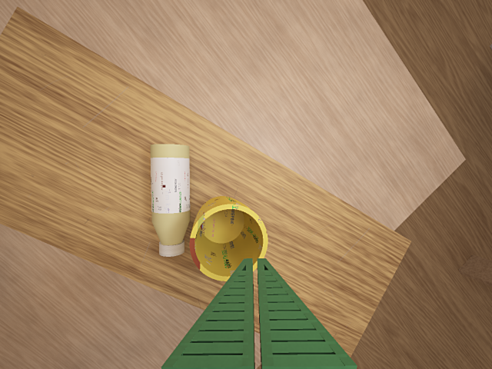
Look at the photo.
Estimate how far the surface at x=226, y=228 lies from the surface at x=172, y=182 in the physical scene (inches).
approximately 3.9 in
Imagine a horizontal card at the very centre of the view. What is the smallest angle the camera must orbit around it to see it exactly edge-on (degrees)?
approximately 79 deg
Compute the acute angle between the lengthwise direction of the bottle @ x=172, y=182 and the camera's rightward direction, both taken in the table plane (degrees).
approximately 90 deg
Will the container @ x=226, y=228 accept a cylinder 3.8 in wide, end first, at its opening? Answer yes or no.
no
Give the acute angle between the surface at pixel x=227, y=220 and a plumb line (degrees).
approximately 90 deg
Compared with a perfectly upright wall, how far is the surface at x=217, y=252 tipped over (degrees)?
approximately 3 deg
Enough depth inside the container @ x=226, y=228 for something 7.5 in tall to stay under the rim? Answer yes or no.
no
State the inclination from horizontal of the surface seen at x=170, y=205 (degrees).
approximately 5 deg
